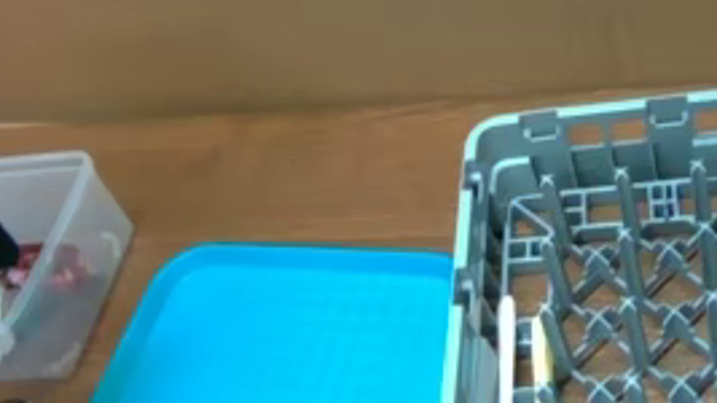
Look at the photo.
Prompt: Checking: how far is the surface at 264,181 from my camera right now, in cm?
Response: 86.0 centimetres

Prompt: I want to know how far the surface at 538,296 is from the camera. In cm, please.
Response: 65.5 centimetres

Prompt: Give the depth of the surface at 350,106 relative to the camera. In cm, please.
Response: 88.5 centimetres

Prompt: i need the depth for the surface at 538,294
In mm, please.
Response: 657 millimetres

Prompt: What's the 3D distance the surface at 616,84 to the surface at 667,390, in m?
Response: 0.305 metres

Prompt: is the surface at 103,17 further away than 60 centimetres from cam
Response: yes

